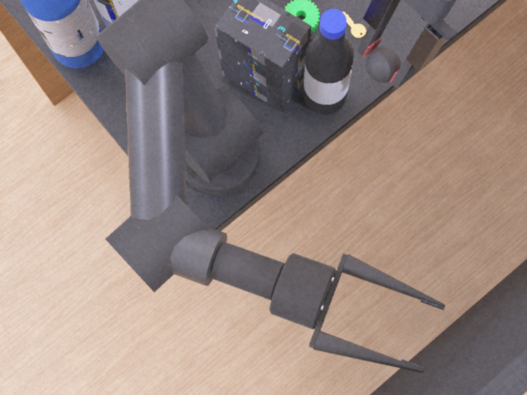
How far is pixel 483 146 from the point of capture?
7.161 feet

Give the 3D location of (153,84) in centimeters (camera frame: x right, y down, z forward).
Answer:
(-11.9, -12.3, 97.8)

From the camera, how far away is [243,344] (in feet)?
6.817

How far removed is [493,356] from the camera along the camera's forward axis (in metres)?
0.711

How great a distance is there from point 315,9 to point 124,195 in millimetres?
1027

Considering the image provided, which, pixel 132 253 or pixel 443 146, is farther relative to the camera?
pixel 443 146

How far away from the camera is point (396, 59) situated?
1.060 m

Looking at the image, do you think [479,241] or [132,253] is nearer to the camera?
[132,253]

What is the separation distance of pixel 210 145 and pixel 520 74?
1351mm

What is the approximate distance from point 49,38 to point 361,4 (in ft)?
1.427

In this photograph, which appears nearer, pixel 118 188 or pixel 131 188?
pixel 131 188

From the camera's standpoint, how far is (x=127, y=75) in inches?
39.08

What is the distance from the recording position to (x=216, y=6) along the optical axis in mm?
1287

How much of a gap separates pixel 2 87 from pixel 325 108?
4.188 feet

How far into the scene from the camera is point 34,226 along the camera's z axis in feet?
7.083

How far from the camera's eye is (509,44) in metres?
2.247

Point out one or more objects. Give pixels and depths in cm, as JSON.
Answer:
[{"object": "key", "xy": [356, 28], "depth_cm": 127.0}, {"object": "box", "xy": [263, 49], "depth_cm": 109.7}]

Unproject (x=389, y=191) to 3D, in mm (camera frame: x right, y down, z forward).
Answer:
(302, -15, 2160)
